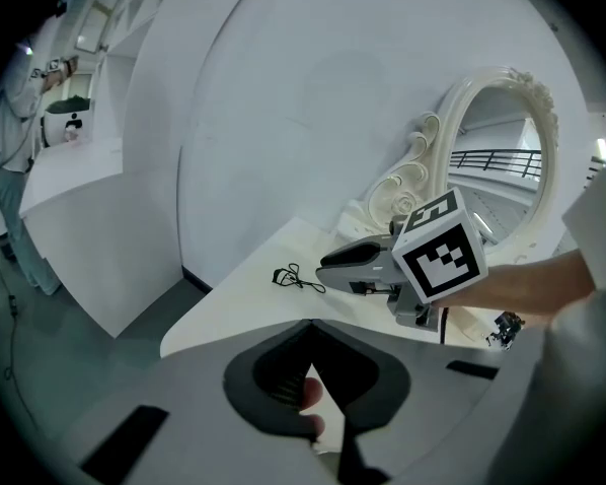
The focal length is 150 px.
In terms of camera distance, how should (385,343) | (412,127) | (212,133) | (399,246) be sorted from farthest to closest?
(212,133), (412,127), (399,246), (385,343)

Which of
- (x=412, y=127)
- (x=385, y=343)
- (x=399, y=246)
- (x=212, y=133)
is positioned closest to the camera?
(x=385, y=343)

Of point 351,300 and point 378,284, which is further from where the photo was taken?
point 351,300

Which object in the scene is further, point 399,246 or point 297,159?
point 297,159

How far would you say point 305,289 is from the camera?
0.256m

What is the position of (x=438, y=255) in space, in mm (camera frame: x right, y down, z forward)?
(104, 9, 94)

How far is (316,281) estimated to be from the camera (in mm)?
283

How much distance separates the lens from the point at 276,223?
511 millimetres

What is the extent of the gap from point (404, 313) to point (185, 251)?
3.197 ft

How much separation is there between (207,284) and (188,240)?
0.910 feet

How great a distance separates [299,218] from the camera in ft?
1.570

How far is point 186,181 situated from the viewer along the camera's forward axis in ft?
1.779

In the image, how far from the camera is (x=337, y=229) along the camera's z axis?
305mm

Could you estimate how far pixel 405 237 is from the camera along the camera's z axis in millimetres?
113

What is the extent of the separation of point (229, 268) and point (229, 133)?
21.97 inches

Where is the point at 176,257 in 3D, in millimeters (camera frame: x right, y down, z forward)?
(-726, 81, 743)

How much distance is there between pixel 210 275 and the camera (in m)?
0.763

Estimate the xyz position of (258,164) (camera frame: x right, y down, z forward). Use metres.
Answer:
(-0.138, -0.241, 0.441)

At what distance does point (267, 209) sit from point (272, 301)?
35.4cm

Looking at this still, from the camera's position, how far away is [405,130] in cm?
29.1

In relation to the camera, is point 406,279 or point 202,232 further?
point 202,232

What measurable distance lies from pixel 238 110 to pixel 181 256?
2.677 ft

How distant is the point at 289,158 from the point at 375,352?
46.4cm
